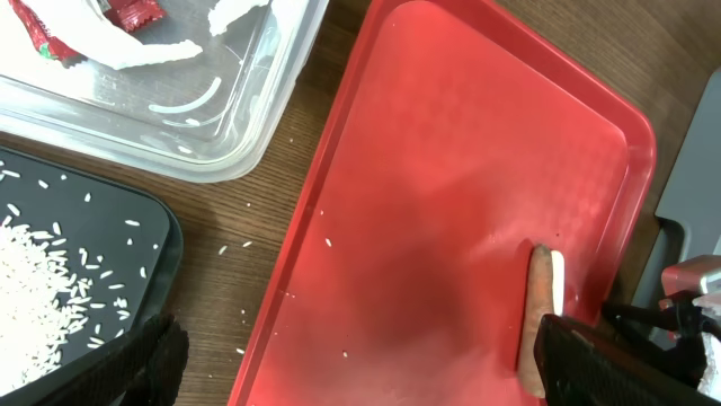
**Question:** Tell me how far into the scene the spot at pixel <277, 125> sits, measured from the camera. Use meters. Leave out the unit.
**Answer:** 0.217

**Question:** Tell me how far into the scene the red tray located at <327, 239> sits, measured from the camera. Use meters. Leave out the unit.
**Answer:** 0.238

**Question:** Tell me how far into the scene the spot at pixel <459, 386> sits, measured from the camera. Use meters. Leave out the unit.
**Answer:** 0.301

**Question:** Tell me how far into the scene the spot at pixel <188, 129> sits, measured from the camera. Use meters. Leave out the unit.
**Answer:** 0.196

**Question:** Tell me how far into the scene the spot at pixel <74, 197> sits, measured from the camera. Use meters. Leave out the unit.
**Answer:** 0.183

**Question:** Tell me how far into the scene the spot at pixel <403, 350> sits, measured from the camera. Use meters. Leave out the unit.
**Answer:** 0.274

